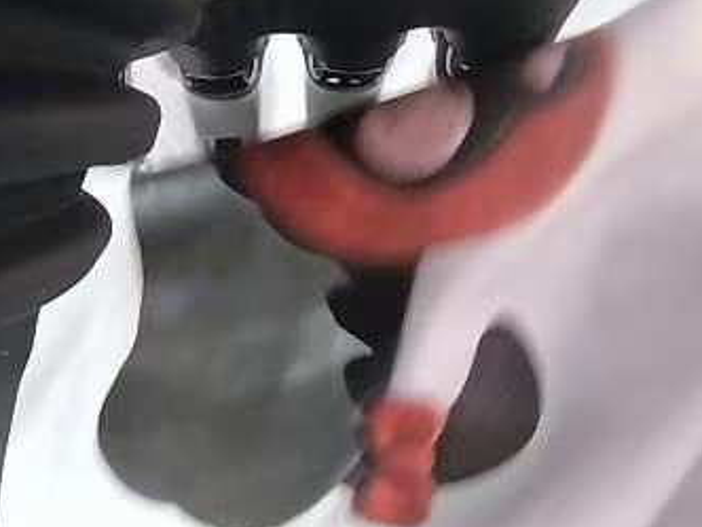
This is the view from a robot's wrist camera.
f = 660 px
distance camera the point at (20,276)
A rough figure will do.
Answer: ~58 millimeters
Which has the larger distance to the camera, the point at (24,280) or the point at (259,62)?
Answer: the point at (259,62)
So how far is the point at (259,62) from the point at (72,178)? A rough figure will do.
Answer: ~60 millimeters
What depth does the camera see the point at (72,178) at? A rough figure will do.
Answer: ~63 millimeters
Could you estimate how far the point at (206,1) is from the camera? A rough figure will do.
Answer: ~74 millimeters
Could you tell me how far apart the point at (24,280) and the point at (206,1) really are? A rough figure will do.
Answer: ~36 millimeters
